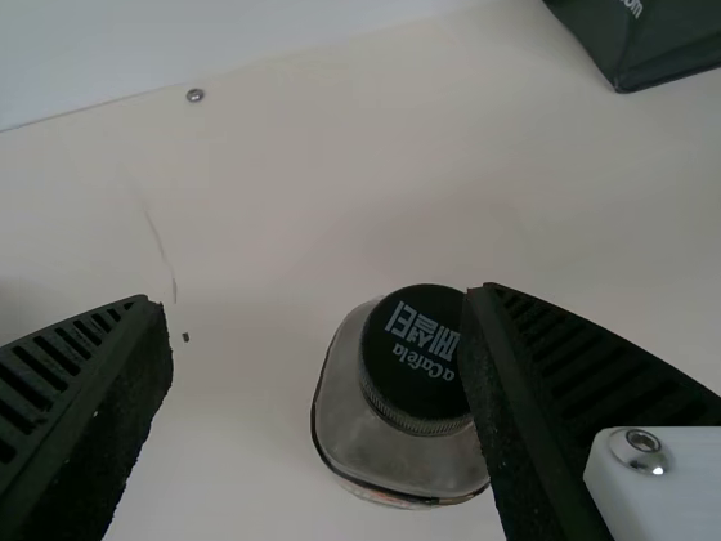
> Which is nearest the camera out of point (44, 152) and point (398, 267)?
point (398, 267)
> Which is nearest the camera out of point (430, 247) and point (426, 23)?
point (430, 247)
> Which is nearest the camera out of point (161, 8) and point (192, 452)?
point (192, 452)
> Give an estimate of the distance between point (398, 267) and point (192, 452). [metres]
approximately 0.168 m
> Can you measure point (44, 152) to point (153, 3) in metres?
approximately 0.144 m
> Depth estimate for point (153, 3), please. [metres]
approximately 0.350 m
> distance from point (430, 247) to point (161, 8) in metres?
approximately 0.259 m
